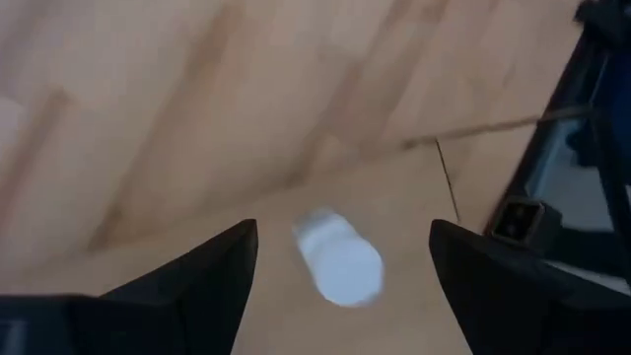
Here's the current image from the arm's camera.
gripper pushed 4 centimeters where it points... still short of the white-capped bottle at x=340, y=260? Answer yes or no.
Yes
Gripper-frame vertical error to the white-capped bottle at x=340, y=260? (in centimetres)
4.6 centimeters down
